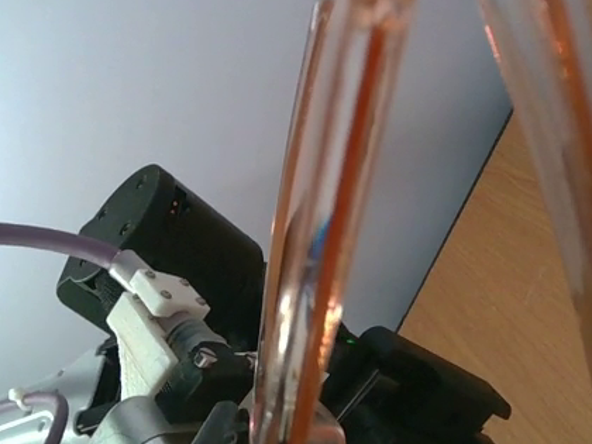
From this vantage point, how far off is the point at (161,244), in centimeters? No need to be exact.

20

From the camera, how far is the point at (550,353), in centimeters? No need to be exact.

45

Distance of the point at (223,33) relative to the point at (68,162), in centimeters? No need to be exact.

24

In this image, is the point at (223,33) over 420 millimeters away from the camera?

Yes

